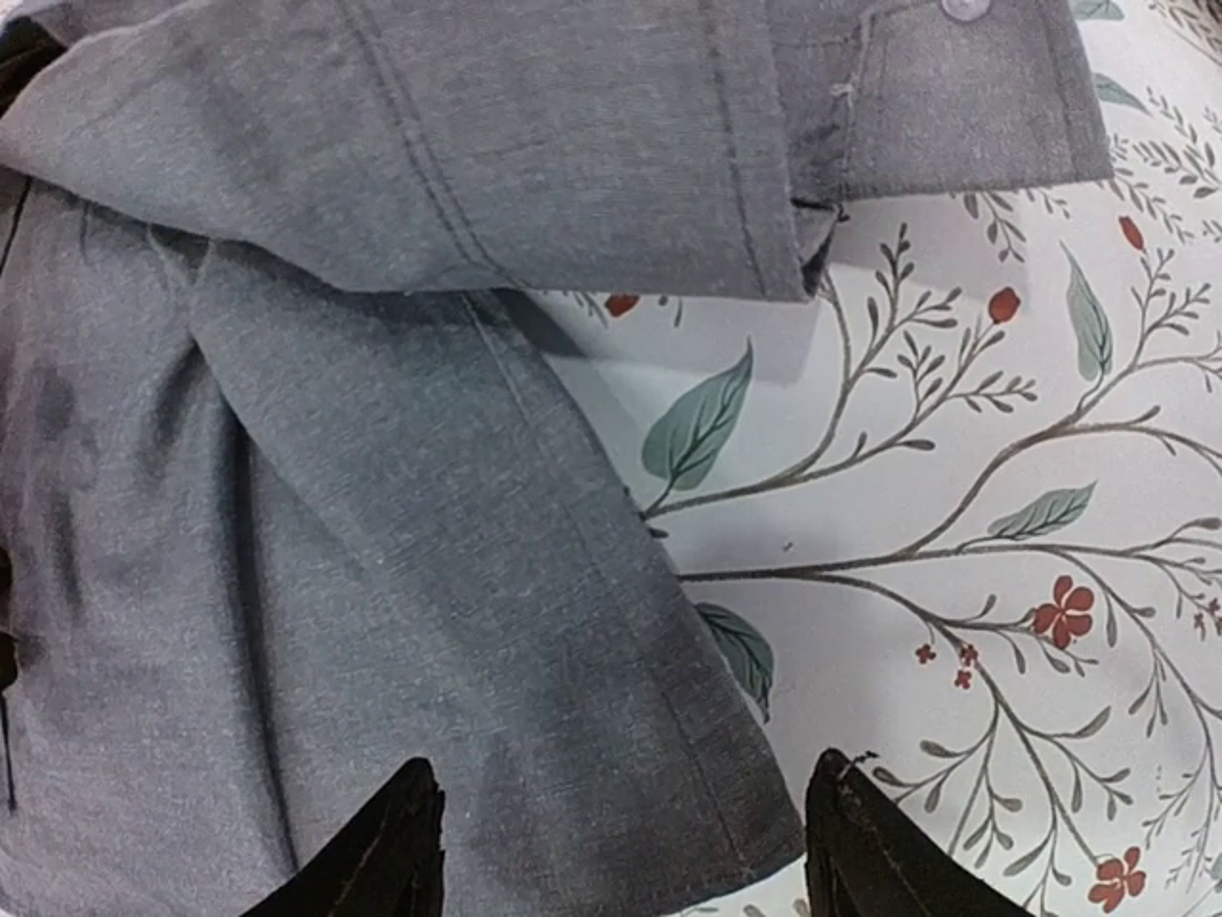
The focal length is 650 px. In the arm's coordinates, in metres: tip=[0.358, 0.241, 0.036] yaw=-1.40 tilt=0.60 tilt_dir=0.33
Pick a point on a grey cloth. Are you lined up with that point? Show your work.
Grey cloth: pixel (239, 459)
Going straight down, the gripper lands at: (632, 758)
Gap right in the picture: about -0.090 m
Gap up in the picture: about 0.059 m
Picture right, in the arm's axes = (cos(yaw), sin(yaw)) = (cos(-1.40), sin(-1.40)) = (0.170, -0.985)
Picture up, in the arm's axes = (-sin(yaw), cos(yaw)) = (0.985, 0.170)
Move = gap right * picture right + gap up * picture up = -0.090 * (0.170, -0.985) + 0.059 * (0.985, 0.170) = (0.043, 0.099) m
Target = tip + move = (0.358, 0.241) + (0.043, 0.099) = (0.401, 0.340) m
Distance to move = sqrt(0.043^2 + 0.099^2) = 0.108 m
Lined up (within 0.02 m)? 0.108 >= 0.02, so no
